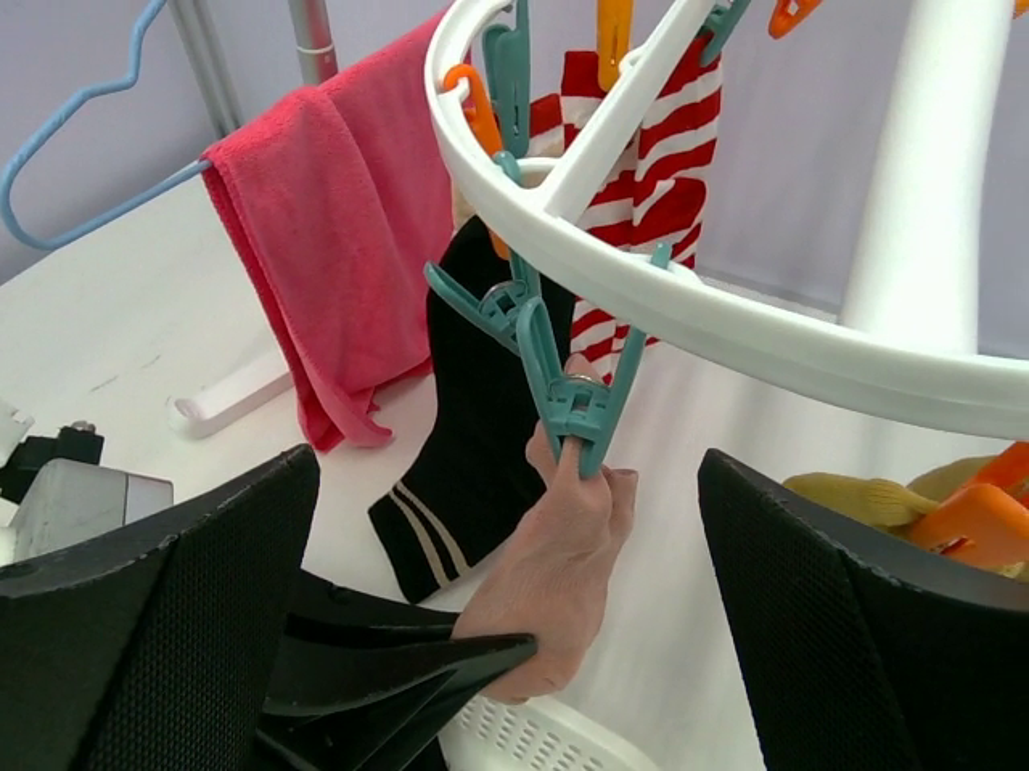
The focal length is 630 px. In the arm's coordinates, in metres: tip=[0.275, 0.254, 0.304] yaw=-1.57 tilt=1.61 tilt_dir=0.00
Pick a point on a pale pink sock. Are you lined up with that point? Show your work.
Pale pink sock: pixel (557, 579)
Spot straight below the gripper: (515, 728)
Offset right in the image ≈ 0.016 m
Offset up in the image ≈ 0.010 m
Image right, in the arm's axes = (cos(yaw), sin(yaw)) = (cos(-1.57), sin(-1.57)) = (0.001, -1.000)
Image up, in the arm's axes = (-sin(yaw), cos(yaw)) = (1.000, 0.001)
Move = offset right × image right + offset up × image up = 0.016 × (0.001, -1.000) + 0.010 × (1.000, 0.001) = (0.010, -0.016) m
Target = tip + move = (0.275, 0.254) + (0.010, -0.016) = (0.285, 0.238) m
Distance to move = √(0.010² + (-0.016)²) = 0.019 m
Lined up (within 0.02 m)? 0.019 < 0.02, so yes
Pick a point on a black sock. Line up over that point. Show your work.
Black sock: pixel (467, 434)
Spot straight below the gripper: (515, 728)
Offset right in the image ≈ -0.026 m
Offset up in the image ≈ 0.121 m
Image right, in the arm's axes = (cos(yaw), sin(yaw)) = (cos(-1.57), sin(-1.57)) = (0.001, -1.000)
Image up, in the arm's axes = (-sin(yaw), cos(yaw)) = (1.000, 0.001)
Move = offset right × image right + offset up × image up = -0.026 × (0.001, -1.000) + 0.121 × (1.000, 0.001) = (0.121, 0.026) m
Target = tip + move = (0.275, 0.254) + (0.121, 0.026) = (0.396, 0.280) m
Distance to move = √(0.121² + 0.026²) = 0.124 m
Lined up before moving (within 0.02 m)? 0.124 ≥ 0.02, so no
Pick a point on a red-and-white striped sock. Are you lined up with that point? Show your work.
Red-and-white striped sock: pixel (643, 161)
Spot straight below the gripper: (515, 728)
Offset right in the image ≈ 0.075 m
Offset up in the image ≈ 0.260 m
Image right, in the arm's axes = (cos(yaw), sin(yaw)) = (cos(-1.57), sin(-1.57)) = (0.001, -1.000)
Image up, in the arm's axes = (-sin(yaw), cos(yaw)) = (1.000, 0.001)
Move = offset right × image right + offset up × image up = 0.075 × (0.001, -1.000) + 0.260 × (1.000, 0.001) = (0.260, -0.075) m
Target = tip + move = (0.275, 0.254) + (0.260, -0.075) = (0.535, 0.179) m
Distance to move = √(0.260² + (-0.075)²) = 0.271 m
Lined up (within 0.02 m)? 0.271 ≥ 0.02, so no
